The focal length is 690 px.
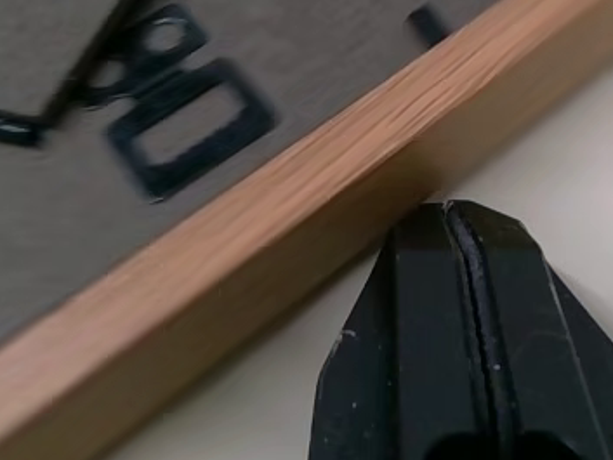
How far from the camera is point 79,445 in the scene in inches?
3.34

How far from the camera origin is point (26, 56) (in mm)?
106

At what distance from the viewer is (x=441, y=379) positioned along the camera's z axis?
0.205 ft

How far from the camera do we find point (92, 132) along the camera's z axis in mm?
98

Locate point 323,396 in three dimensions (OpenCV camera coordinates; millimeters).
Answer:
(2, 15, 65)

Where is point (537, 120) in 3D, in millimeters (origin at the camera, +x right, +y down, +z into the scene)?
(36, -17, 103)

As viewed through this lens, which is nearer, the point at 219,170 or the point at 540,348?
the point at 540,348

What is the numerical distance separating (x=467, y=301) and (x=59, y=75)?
0.227ft

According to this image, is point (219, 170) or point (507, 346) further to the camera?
point (219, 170)

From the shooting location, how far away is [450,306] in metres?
0.069

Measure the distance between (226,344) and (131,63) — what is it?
45 millimetres

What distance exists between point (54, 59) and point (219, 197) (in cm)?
3.9

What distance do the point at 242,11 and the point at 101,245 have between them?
0.041 m

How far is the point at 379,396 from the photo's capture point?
2.49 inches

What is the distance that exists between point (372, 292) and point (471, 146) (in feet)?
0.096

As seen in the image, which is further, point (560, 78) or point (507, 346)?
point (560, 78)

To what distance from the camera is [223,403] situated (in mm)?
94

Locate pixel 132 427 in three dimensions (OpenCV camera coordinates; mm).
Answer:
(-20, 23, 86)

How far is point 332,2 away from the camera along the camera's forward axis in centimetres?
10.2

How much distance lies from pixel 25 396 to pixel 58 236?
0.068 feet

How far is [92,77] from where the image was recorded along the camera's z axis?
0.103 metres
